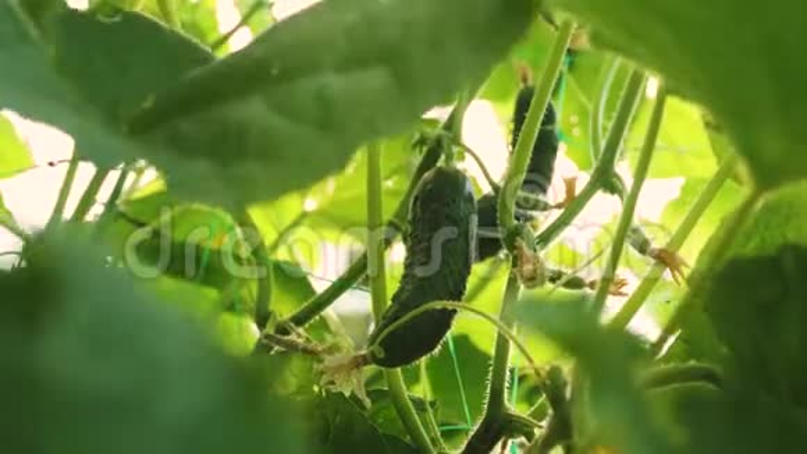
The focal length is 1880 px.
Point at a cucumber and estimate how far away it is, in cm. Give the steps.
Position in the image: (429, 268)
Edges: (398, 366), (458, 170)
Span in pixels = √((458 − 398)² + (366 − 170)²) = 205 px
Real span ≈ 10.1 cm
Distance = focal length × real span / span in pixels = 1880 × 10.1 / 205 = 92.6 cm
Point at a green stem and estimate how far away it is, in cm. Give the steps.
Position in the image: (632, 201)
Edges: (598, 312), (665, 89)
Span in pixels = √((665 − 598)² + (312 − 89)²) = 233 px
Real span ≈ 10.5 cm
Distance = focal length × real span / span in pixels = 1880 × 10.5 / 233 = 84.7 cm
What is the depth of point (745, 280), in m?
0.697
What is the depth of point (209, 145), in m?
0.693
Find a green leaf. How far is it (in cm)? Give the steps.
Position in the image: (117, 66)
Edges: (56, 53), (210, 61)
Span in pixels = √((210 − 56)² + (61 − 53)²) = 154 px
Real span ≈ 6.1 cm
Distance = focal length × real span / span in pixels = 1880 × 6.1 / 154 = 74.5 cm
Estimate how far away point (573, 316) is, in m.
0.614
